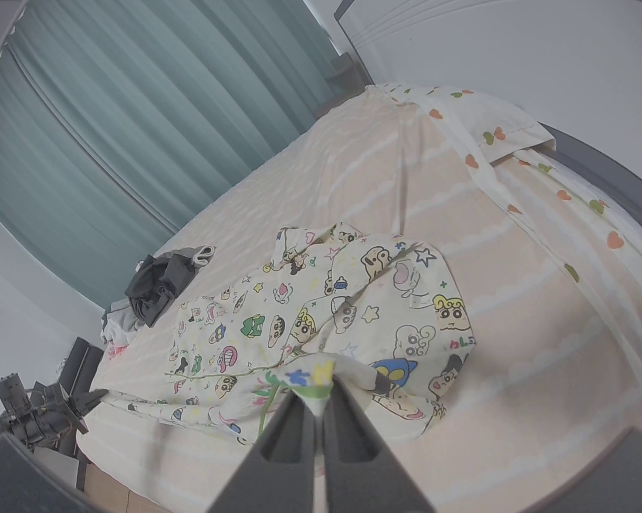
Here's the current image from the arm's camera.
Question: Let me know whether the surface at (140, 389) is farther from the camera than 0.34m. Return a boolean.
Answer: True

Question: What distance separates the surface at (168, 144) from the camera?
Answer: Close to 1.266m.

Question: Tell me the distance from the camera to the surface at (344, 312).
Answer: About 0.287m.

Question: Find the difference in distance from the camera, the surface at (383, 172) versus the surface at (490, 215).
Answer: 0.093m behind.

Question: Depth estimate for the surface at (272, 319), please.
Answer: It's roughly 0.365m from the lens.

